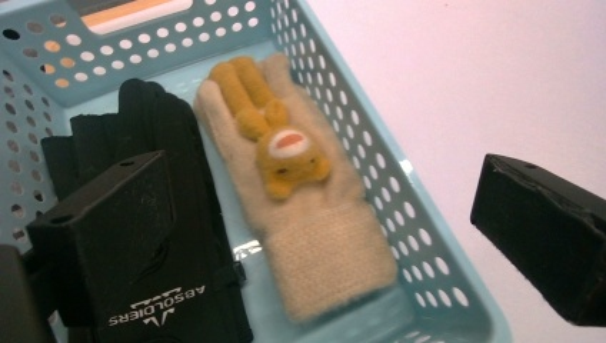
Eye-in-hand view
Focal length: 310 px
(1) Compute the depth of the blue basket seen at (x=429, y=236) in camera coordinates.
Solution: Approximately 5.8 in.
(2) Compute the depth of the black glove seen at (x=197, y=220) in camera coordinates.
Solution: Approximately 7.6 in.
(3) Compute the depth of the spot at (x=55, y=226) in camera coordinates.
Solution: Approximately 2.2 in.
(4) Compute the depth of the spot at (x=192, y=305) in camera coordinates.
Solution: Approximately 6.8 in.
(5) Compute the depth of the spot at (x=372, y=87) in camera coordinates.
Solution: Approximately 10.7 in.
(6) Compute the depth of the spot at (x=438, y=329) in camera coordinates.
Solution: Approximately 6.7 in.
